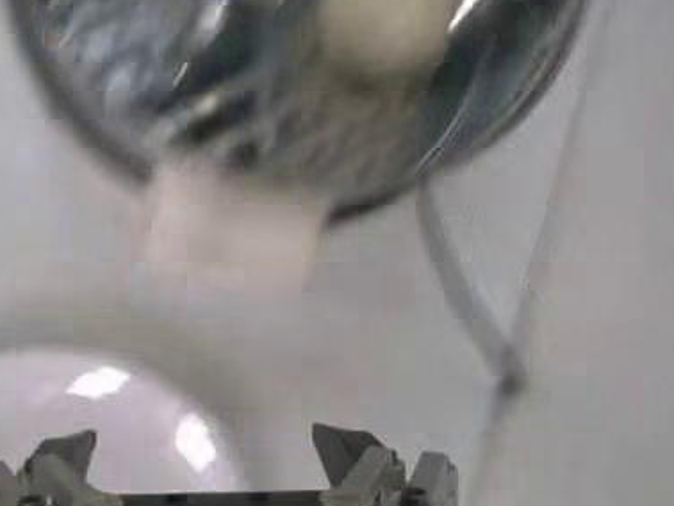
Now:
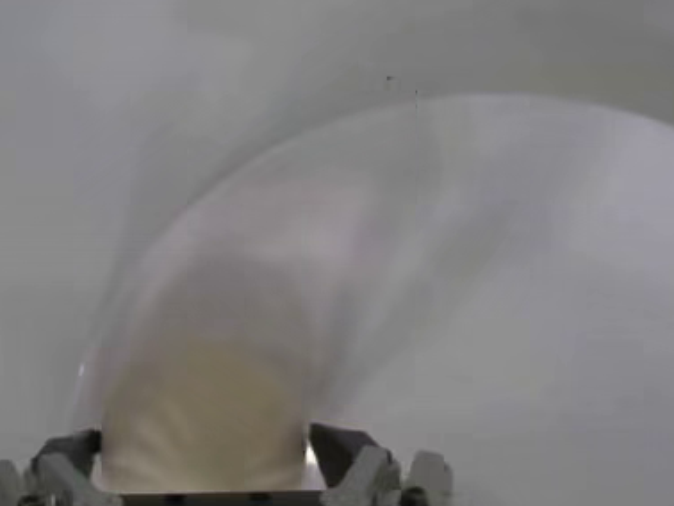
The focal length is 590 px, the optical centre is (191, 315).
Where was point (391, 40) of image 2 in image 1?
[34, 302]
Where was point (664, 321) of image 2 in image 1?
[155, 462]
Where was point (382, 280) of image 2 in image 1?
[17, 437]
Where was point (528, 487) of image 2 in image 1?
out of view
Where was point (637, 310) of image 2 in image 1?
[143, 456]
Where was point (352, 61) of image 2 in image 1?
[12, 311]
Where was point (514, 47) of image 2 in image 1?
[98, 313]
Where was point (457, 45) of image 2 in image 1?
[69, 309]
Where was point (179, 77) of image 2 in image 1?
out of view
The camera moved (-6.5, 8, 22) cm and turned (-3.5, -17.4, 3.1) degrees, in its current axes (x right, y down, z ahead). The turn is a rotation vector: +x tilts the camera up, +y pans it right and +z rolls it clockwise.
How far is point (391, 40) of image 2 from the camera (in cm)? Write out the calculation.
Match in image 1: (34, 302)
Lens distortion: small
Without the rotation = (34, 302) rotated by (3.5, 17.4, -3.1) degrees = (215, 270)
Shift in y = 270 - 40 = 230 px
Pixels from centre = 270 - 315 = -45 px
Depth = (focal length * move down - pixels from centre * move ahead) / shift = (590 * 8 - (-45) * 22) / 230 = (4720 - (-990)) / 230 = 5710 / 230 = 24.8 cm
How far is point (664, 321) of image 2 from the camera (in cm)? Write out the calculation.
Match in image 1: (155, 462)
Lens distortion: too large to triangulate
Depth ≈ 21.9 cm
